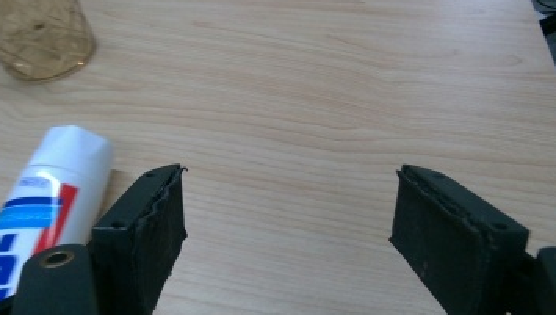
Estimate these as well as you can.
> What's the range from the camera to pixel [47, 69]? I need it in inches. Say it as you would aloud.
Ten inches
> I'd like to know the distance between pixel [47, 69] and pixel [104, 237]. I need it in inches. Say it as you would aloud.
Ten inches
> Estimate, in the real 3D scene, the distance from pixel [205, 104] to pixel [224, 55]. I need it in inches. Say it as you would aloud.
Two inches
> For this image, determine the depth of pixel [224, 55]. I need it in inches. Say it as you would aloud.
Ten inches
> Looking at this photo, what's the depth of pixel [256, 25]? I need it in inches. Say it as you would aloud.
Eleven inches
